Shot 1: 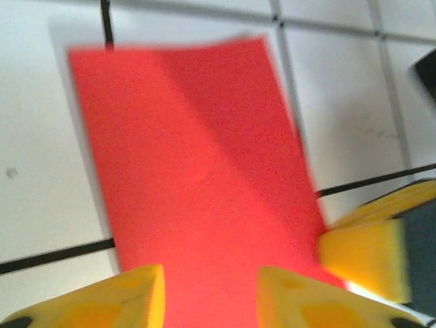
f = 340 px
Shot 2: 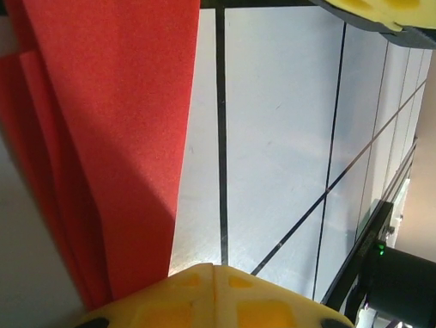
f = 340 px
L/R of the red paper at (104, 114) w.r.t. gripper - Left.
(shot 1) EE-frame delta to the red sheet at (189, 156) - Left 0.9 cm, then up 0.6 cm, then forward 6.7 cm.
